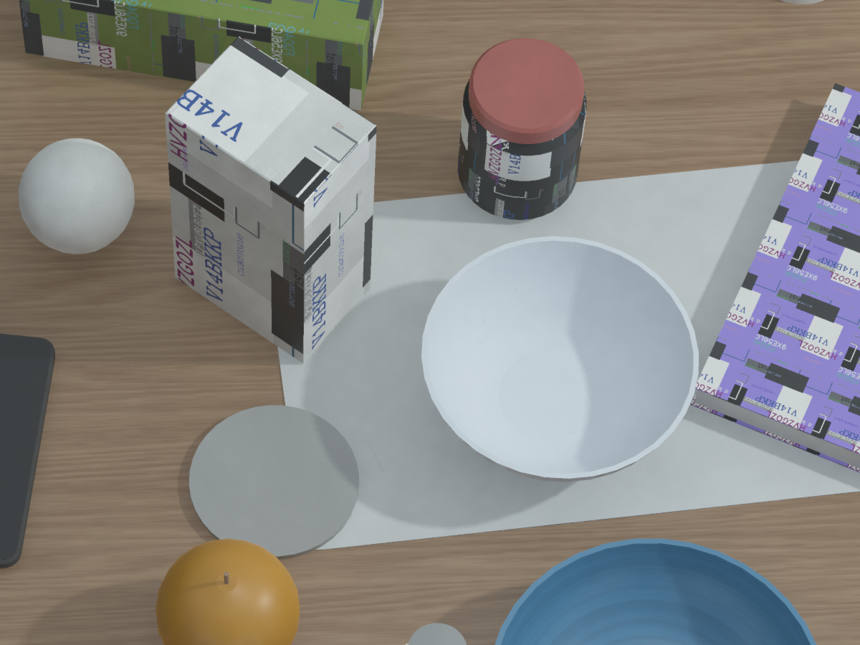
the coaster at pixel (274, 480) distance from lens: 1.82 meters.
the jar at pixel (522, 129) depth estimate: 1.84 meters.
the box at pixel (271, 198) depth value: 1.73 meters.
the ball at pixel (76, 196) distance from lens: 1.84 meters.
